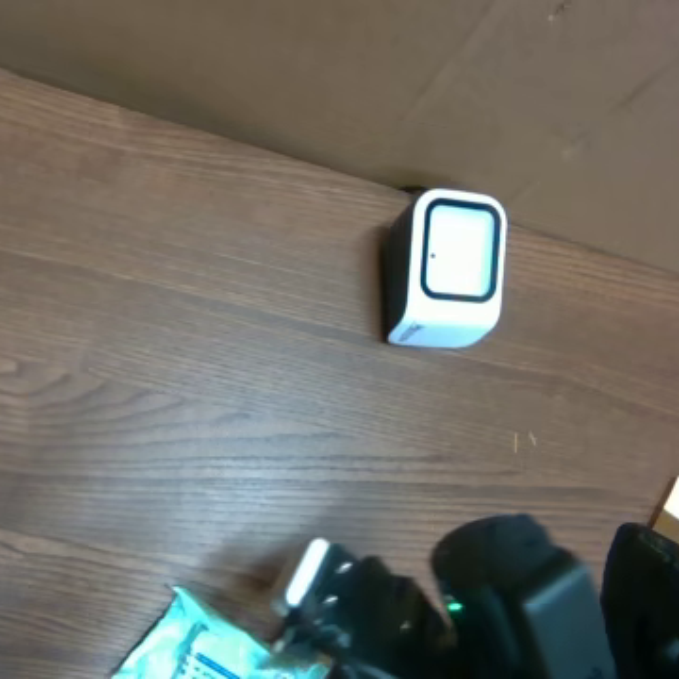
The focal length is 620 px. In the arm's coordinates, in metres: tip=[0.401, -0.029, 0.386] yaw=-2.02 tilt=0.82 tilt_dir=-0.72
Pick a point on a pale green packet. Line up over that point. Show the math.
Pale green packet: pixel (197, 647)
Going straight down, the gripper lands at: (122, 546)
Gap right in the picture ≈ 0.059 m
Gap up in the picture ≈ -0.070 m
Picture right, in the arm's axes = (cos(yaw), sin(yaw)) = (cos(-2.02), sin(-2.02)) = (-0.434, -0.901)
Picture up, in the arm's axes = (-sin(yaw), cos(yaw)) = (0.901, -0.434)
Move = gap right · picture right + gap up · picture up = 0.059 · (-0.434, -0.901) + (-0.070) · (0.901, -0.434) = (-0.089, -0.023) m
New position = tip + move = (0.401, -0.029) + (-0.089, -0.023) = (0.312, -0.052) m
Length of the move = √((-0.089)² + (-0.023)²) = 0.092 m
Lined up before moving (within 0.02 m)? 0.092 ≥ 0.02, so no
